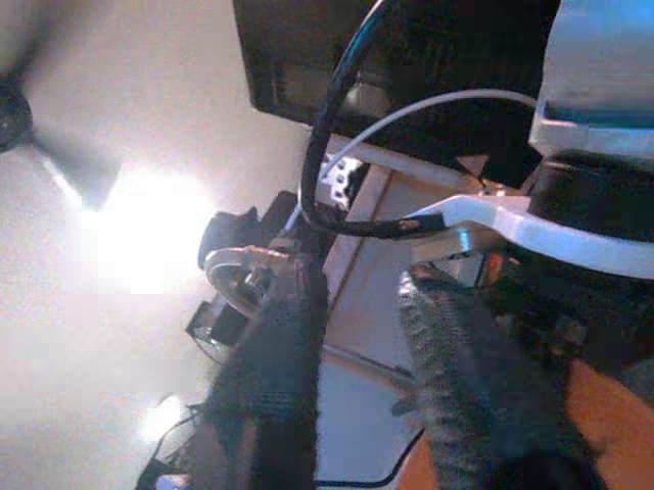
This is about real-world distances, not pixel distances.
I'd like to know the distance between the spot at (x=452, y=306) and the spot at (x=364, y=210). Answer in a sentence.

The 3D distance between the spot at (x=452, y=306) and the spot at (x=364, y=210) comes to 71.1 cm.

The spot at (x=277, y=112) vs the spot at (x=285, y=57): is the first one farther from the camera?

yes

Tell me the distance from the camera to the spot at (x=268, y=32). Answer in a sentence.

The camera sees the spot at (x=268, y=32) at a depth of 62.9 cm.

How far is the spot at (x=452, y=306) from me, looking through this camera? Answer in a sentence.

From where the picture was taken, the spot at (x=452, y=306) is about 7.8 cm away.

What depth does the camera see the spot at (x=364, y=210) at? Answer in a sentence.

From the look of it, the spot at (x=364, y=210) is 78.3 cm from the camera.

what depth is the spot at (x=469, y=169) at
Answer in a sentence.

Along the camera's viewing axis, the spot at (x=469, y=169) is 65.6 cm out.

